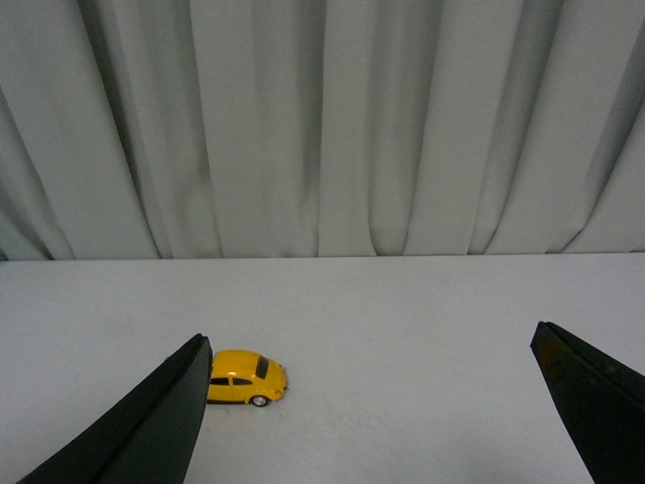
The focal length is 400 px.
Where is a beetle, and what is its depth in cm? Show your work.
Position in the image: (245, 375)
Endpoints: (246, 403), (250, 351)
Apparent span = sqrt((250 - 246)^2 + (403 - 351)^2) = 52 px
Real span ≈ 4.9 cm
Distance = focal length * real span / apparent span = 400 * 4.9 / 52 = 37.7 cm
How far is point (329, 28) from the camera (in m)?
0.401
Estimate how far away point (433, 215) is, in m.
0.551
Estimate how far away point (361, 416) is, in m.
0.381
